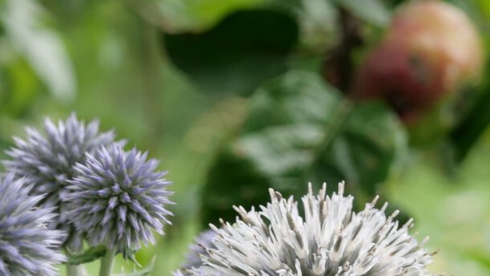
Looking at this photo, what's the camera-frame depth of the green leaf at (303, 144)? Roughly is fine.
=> 48 cm
